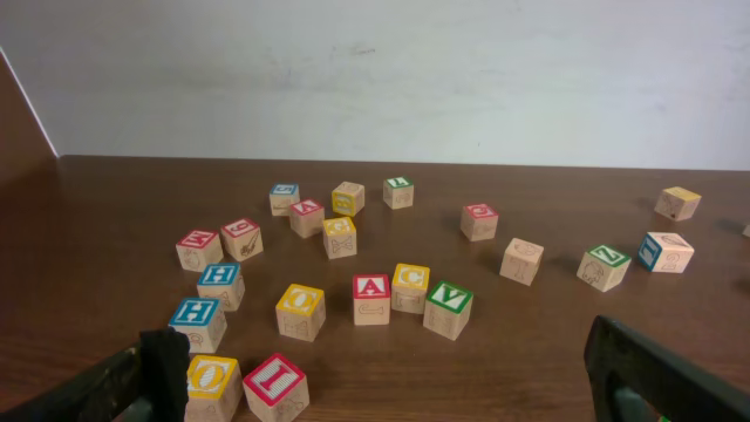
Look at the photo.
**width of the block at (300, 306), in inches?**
1.7 in or so.

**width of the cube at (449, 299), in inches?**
1.4 in or so.

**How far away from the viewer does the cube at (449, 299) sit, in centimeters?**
Depth: 30.7 cm.

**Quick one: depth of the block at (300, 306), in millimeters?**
299 mm or so.

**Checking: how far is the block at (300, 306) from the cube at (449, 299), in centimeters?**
I get 11.9 cm.

